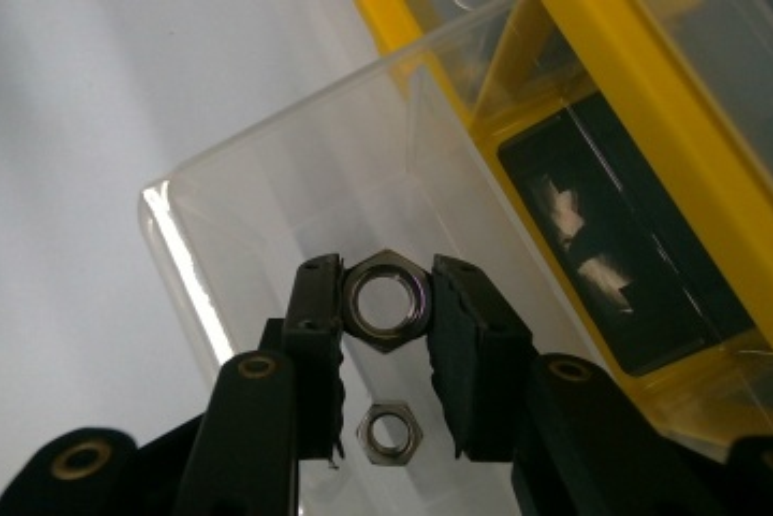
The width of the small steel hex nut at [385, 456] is 2.2 cm.
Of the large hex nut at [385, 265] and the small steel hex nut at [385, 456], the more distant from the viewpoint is the small steel hex nut.
